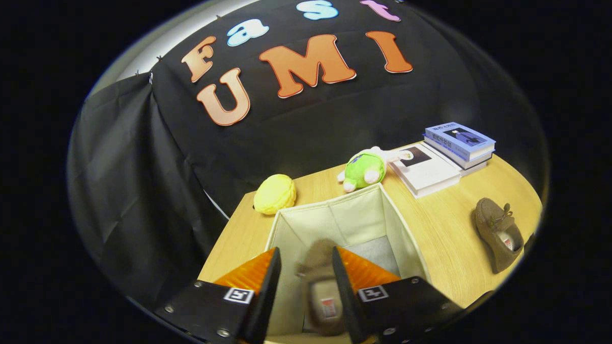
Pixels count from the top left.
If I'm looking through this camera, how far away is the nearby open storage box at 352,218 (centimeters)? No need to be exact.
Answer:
The nearby open storage box at 352,218 sits about 29cm away.
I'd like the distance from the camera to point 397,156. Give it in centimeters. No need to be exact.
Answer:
Point 397,156 sits about 43cm away.
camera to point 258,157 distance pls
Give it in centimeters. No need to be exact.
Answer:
The camera is 81cm from point 258,157.
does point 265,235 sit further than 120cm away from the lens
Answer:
no
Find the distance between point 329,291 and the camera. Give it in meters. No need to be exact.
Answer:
That's 0.23m.
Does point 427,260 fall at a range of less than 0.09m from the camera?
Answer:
no
